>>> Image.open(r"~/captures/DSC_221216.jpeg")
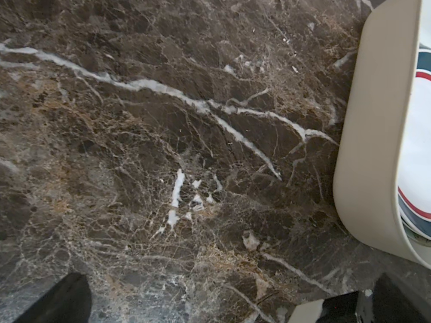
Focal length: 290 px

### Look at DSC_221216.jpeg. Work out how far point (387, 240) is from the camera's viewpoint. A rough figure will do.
~8 in

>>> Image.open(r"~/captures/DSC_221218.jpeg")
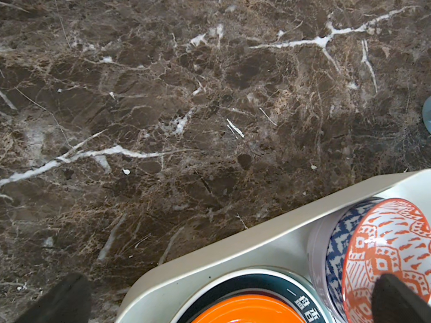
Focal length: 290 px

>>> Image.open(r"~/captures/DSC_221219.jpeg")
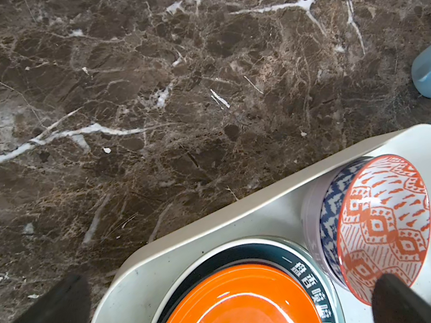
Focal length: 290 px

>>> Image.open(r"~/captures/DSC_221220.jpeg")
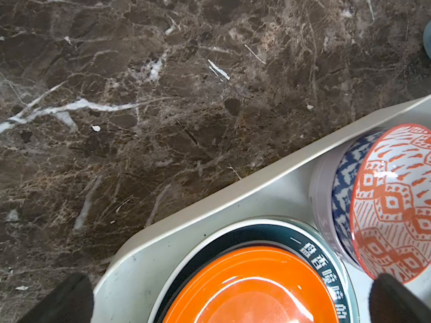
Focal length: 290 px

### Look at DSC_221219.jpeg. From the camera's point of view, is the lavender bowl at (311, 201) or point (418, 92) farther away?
point (418, 92)

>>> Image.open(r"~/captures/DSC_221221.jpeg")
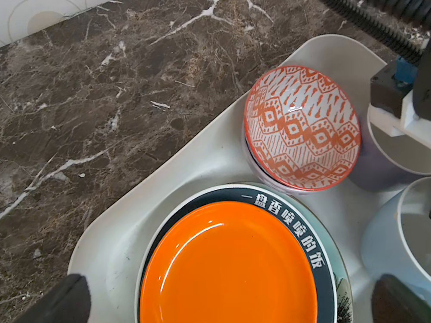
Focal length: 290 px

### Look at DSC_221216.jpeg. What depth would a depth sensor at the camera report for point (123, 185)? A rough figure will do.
~8 in

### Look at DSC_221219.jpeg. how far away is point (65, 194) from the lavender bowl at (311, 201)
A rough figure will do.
~8 in

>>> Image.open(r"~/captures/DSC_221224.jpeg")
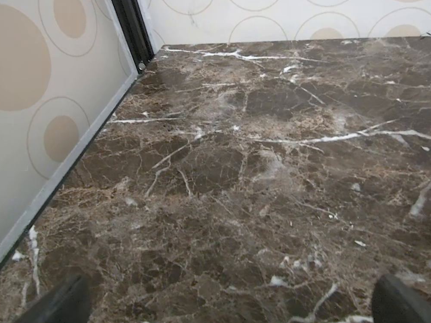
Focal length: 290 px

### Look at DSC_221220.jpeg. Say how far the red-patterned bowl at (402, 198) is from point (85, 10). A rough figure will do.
~13 in

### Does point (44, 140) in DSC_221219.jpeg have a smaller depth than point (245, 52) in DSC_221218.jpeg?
yes

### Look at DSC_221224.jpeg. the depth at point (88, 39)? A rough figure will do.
~17 in

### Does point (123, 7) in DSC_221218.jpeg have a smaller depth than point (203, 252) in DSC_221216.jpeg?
no

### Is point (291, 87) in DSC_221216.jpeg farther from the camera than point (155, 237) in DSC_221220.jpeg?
yes

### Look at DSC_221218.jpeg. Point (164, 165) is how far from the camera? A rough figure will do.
~12 in

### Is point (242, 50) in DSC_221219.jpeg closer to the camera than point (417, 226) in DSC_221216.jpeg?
no

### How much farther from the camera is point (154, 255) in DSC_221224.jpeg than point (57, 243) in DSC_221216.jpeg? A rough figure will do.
2 in

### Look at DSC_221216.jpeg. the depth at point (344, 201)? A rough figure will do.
~10 in

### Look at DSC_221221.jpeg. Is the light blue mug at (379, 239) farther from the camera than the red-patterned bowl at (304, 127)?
no

